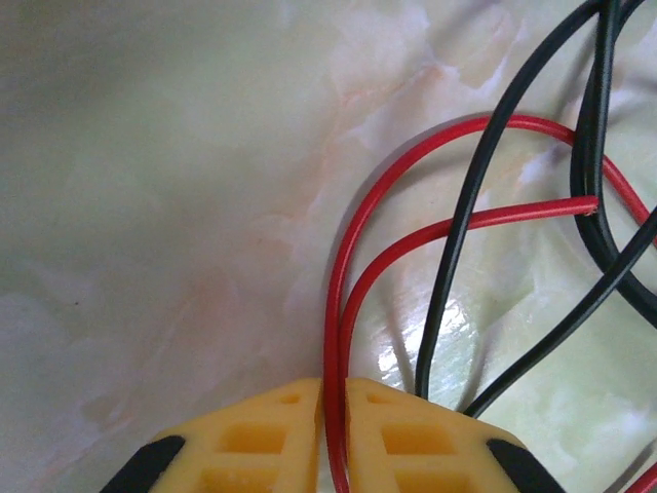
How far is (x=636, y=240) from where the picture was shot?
0.300 ft

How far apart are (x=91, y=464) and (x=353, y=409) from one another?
2.38 inches

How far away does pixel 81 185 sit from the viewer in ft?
0.27

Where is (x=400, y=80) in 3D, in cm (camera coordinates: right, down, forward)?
(1.7, -3.8, 9.2)

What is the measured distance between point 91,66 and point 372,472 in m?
0.09

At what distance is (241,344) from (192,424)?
0.03 m

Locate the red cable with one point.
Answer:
[332, 308]

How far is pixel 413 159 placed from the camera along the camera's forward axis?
0.306ft

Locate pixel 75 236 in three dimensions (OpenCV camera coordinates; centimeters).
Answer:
(-5.2, -0.2, 8.2)

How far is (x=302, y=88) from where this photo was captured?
88 millimetres

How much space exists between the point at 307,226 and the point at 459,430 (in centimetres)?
5.0

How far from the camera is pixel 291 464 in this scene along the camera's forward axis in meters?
0.06

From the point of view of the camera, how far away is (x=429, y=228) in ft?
0.30

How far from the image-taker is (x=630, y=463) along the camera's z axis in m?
0.12

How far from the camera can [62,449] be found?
0.280 feet
